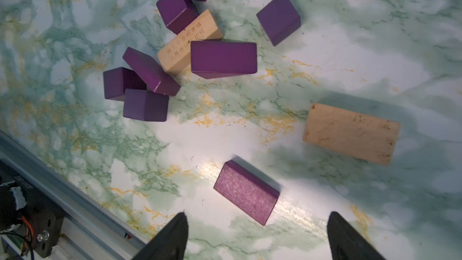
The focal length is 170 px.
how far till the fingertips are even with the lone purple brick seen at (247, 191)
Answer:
Approx. 55 millimeters.
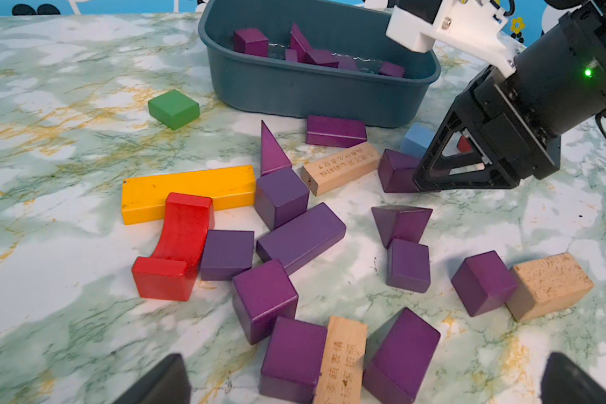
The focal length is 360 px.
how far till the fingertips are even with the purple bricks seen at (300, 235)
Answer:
Approx. 151 millimeters.
